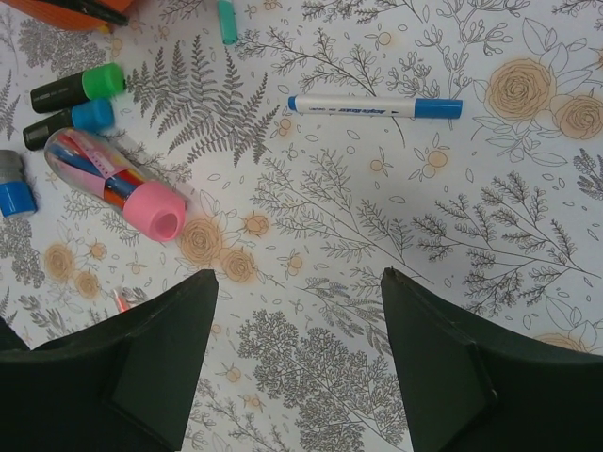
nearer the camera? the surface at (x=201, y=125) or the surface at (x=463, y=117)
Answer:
surface at (x=463, y=117)
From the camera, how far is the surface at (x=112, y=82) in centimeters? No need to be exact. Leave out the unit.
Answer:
32
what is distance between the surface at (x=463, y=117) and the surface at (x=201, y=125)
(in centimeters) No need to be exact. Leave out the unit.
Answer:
21
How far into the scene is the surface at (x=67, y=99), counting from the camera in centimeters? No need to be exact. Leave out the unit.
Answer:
34
